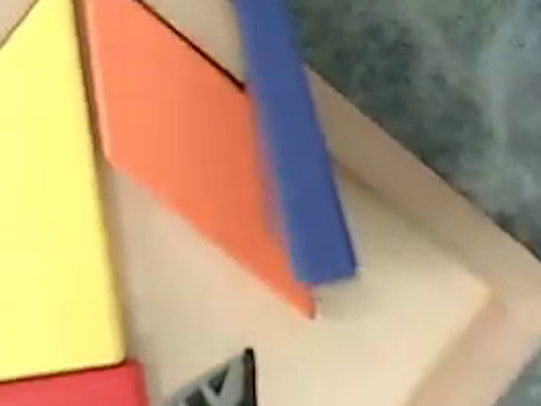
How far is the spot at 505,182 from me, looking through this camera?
about 17.1 cm

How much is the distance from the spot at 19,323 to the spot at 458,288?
about 7.9 cm

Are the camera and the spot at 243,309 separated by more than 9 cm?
yes

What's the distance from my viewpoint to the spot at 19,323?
about 16.6 cm

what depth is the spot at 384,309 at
about 17.0 cm

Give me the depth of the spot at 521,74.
about 16.9 cm

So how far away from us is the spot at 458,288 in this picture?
about 16.7 cm

